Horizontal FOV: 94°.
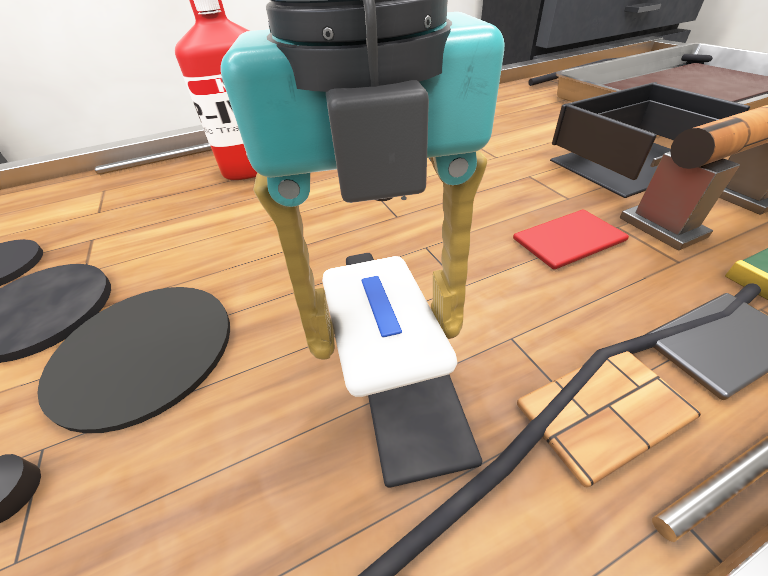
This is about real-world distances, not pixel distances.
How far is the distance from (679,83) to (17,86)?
83.64 inches

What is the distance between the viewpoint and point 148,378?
35.8 cm

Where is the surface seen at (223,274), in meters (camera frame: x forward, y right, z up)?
(0.482, -0.215, 0.018)

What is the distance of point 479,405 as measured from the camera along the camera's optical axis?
327mm

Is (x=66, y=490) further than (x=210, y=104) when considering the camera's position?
No

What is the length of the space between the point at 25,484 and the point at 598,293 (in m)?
0.571

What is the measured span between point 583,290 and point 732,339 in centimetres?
13.6

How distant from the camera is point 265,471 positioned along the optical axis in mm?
295

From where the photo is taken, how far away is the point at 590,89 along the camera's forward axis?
83.1cm

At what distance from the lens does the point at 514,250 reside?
485mm

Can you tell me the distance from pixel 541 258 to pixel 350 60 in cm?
41.2

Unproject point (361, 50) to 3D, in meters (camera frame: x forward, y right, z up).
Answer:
(0.109, -0.007, 0.072)

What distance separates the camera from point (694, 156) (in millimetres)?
406

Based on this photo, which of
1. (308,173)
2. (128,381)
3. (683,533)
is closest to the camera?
(308,173)

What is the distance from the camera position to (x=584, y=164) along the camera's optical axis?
2.112 feet

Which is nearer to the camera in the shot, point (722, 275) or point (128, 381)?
point (128, 381)

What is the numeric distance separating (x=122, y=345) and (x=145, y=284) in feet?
0.369

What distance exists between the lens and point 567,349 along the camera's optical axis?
36.5 centimetres

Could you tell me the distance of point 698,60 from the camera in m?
1.025

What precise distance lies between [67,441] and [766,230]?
0.845m

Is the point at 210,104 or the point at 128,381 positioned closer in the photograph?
the point at 128,381

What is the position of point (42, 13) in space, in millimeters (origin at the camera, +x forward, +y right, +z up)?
(1240, -1177, 946)

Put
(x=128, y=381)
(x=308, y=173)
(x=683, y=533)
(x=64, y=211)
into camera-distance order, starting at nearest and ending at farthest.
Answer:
(x=308, y=173) → (x=683, y=533) → (x=128, y=381) → (x=64, y=211)
